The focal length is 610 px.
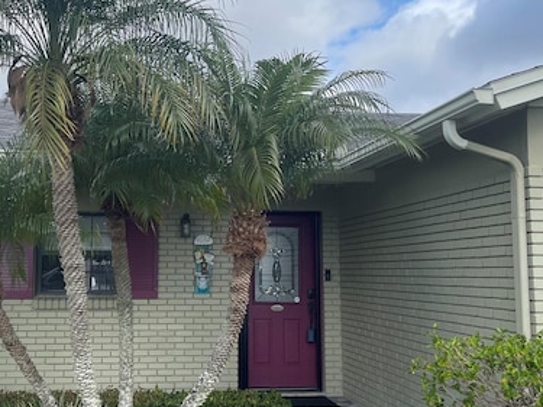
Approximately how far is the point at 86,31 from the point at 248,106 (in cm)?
127

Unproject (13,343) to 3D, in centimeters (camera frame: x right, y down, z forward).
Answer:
(-203, 111, 461)

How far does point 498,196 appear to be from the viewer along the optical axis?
5.04m

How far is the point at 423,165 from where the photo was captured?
6223 mm

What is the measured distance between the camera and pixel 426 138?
523 cm

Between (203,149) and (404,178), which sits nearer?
(203,149)

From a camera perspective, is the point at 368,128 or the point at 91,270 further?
the point at 91,270

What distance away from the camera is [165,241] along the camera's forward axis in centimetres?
765

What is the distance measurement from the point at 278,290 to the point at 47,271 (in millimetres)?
3060

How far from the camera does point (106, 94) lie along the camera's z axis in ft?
14.9

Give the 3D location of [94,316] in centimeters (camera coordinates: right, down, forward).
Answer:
(-218, 139, 732)

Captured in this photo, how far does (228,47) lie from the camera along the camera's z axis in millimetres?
4450

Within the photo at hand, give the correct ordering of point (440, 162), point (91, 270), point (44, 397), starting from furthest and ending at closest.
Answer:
point (91, 270) > point (440, 162) > point (44, 397)

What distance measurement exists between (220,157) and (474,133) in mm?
2145

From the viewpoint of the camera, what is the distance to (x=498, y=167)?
4998 millimetres

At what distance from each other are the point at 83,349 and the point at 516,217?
133 inches

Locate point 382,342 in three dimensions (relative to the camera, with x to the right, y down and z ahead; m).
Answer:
(1.24, 1.57, 7.08)

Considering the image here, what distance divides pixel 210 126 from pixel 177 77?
409 millimetres

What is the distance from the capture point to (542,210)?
4718 millimetres

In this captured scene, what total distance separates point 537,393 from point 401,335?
3.06 meters

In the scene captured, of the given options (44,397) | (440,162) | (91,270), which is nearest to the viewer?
(44,397)

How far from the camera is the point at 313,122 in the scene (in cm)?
464

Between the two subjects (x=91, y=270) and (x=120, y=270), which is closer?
(x=120, y=270)
